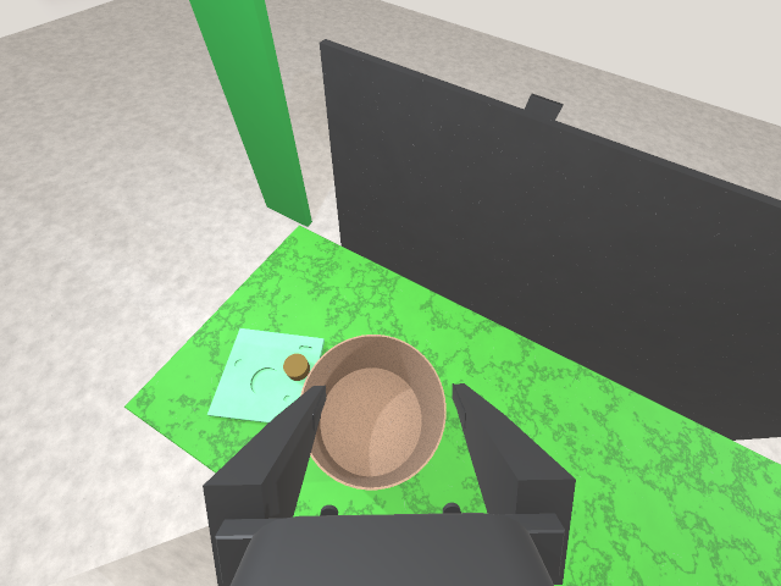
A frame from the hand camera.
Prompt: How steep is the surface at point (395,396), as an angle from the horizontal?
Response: 0 degrees

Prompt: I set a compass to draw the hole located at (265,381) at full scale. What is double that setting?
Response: 2 inches

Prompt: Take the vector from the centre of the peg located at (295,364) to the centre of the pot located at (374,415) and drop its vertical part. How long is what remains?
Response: 7 inches

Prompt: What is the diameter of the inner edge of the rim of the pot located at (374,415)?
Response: 8 inches

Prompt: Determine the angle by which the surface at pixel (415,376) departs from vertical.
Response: 3 degrees

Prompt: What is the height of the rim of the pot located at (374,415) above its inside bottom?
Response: 6 inches

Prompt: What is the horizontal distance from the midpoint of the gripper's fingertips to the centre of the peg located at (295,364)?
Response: 8 inches

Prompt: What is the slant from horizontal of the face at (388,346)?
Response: 87 degrees

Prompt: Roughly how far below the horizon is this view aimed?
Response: 60 degrees

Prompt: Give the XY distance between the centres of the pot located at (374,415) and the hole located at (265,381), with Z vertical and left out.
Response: 8 inches

